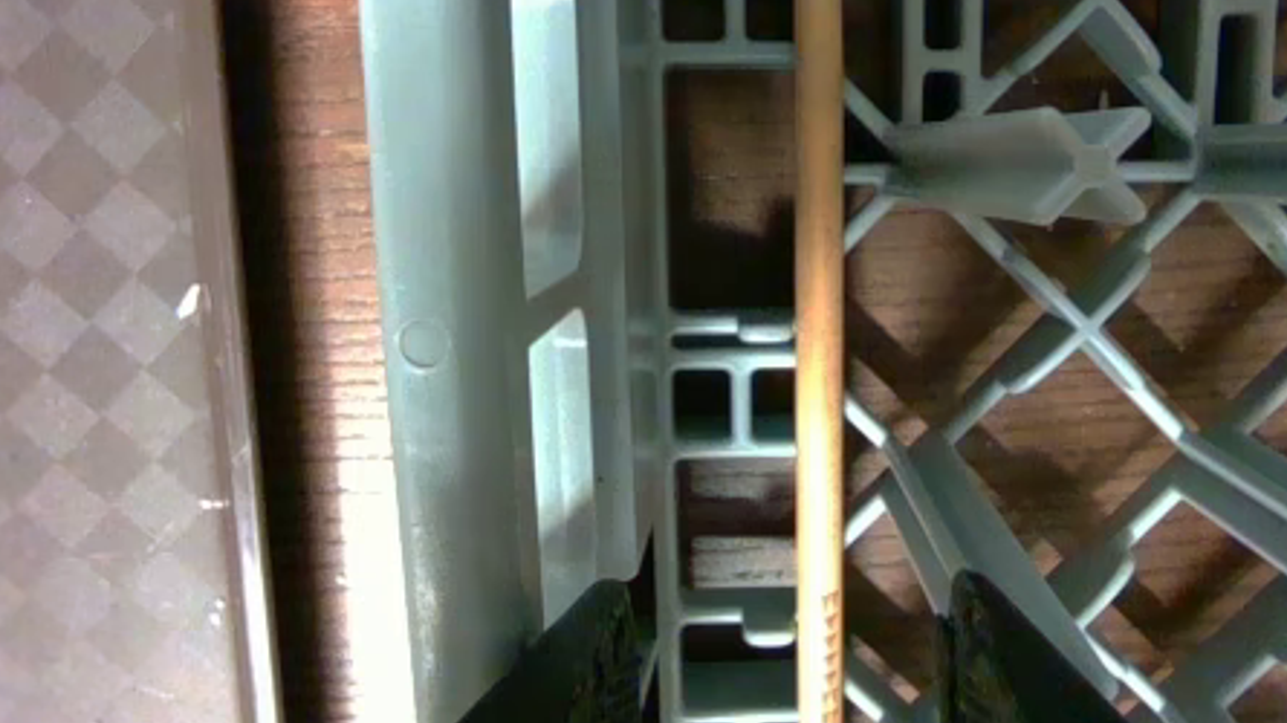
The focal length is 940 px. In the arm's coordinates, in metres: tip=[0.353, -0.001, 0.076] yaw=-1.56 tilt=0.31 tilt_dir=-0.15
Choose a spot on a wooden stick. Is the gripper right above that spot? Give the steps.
Wooden stick: at (828, 371)
Going straight down, the gripper lands at: (752, 468)
Offset right in the picture: about 0.011 m
Offset up in the picture: about 0.018 m
Picture right, in the arm's axes = (cos(yaw), sin(yaw)) = (cos(-1.56), sin(-1.56)) = (0.011, -1.000)
Picture up, in the arm's axes = (-sin(yaw), cos(yaw)) = (1.000, 0.011)
Move = offset right * picture right + offset up * picture up = 0.011 * (0.011, -1.000) + 0.018 * (1.000, 0.011) = (0.018, -0.011) m
New position = tip + move = (0.353, -0.001) + (0.018, -0.011) = (0.371, -0.012) m
Distance to move = sqrt(0.018^2 + (-0.011)^2) = 0.021 m
Lined up (within 0.02 m)? 0.021 >= 0.02, so no
